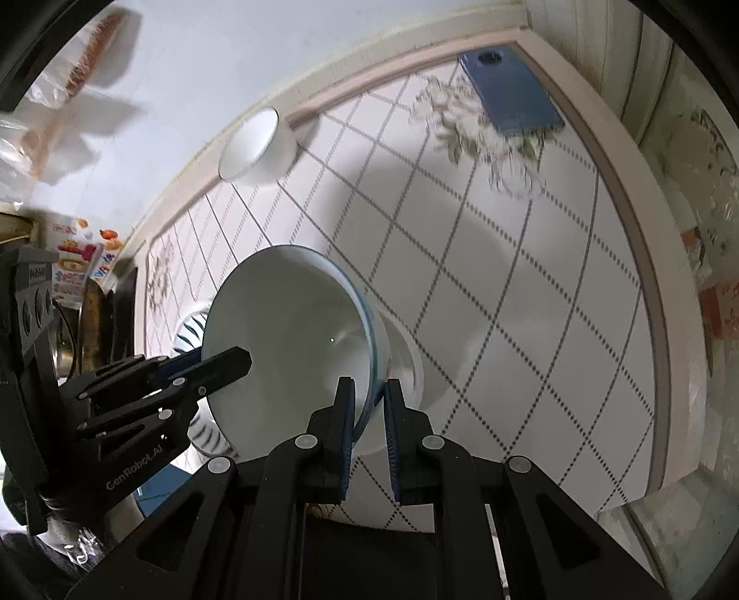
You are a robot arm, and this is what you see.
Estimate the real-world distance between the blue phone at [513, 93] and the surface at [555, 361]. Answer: 274 mm.
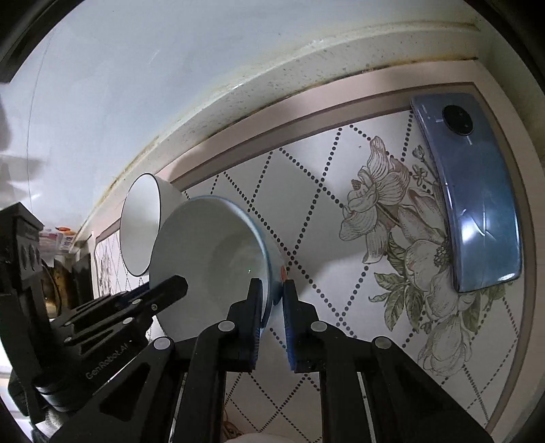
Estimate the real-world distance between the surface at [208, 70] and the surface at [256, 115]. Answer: 74 mm.
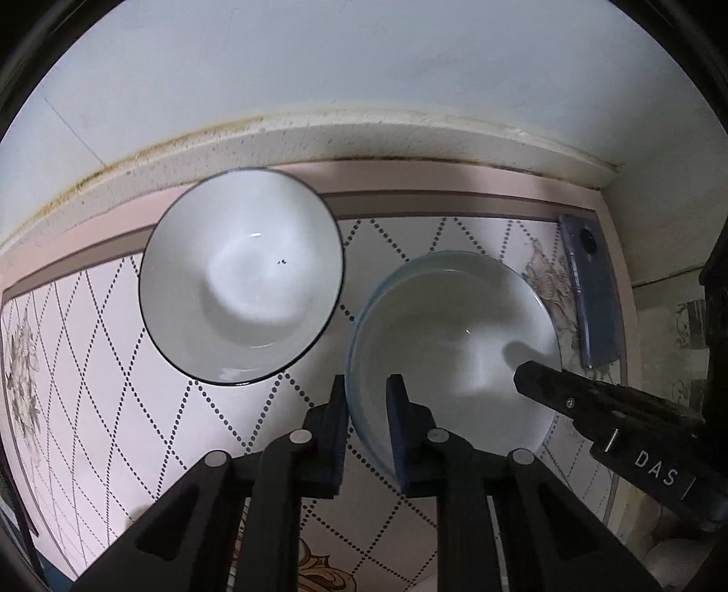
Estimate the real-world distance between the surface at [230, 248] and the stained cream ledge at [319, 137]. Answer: 115 mm.
